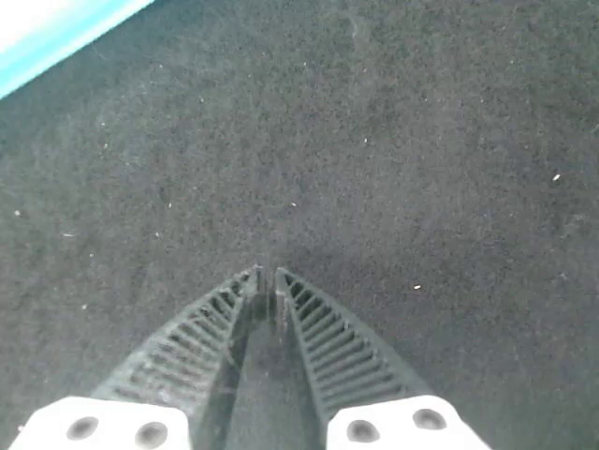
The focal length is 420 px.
- What's the depth to the spot at column 370, row 293, in cm? Answer in JSON.
- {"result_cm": 15.2}
- How far does the camera sit from the spot at column 543, row 225, in cm? Answer in JSON.
- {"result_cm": 15.2}
- How far does the camera sit from the spot at column 506, row 327, in cm? Answer in JSON.
- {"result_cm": 14.9}
- depth from camera for the spot at column 537, row 408
Answer in cm. Answer in JSON.
- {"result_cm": 14.7}
- What's the depth to the spot at column 155, row 182, in cm? Answer in JSON.
- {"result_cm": 15.9}
- How much distance separates the camera from the spot at column 443, row 118, in cm? Answer in JSON.
- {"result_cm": 15.6}
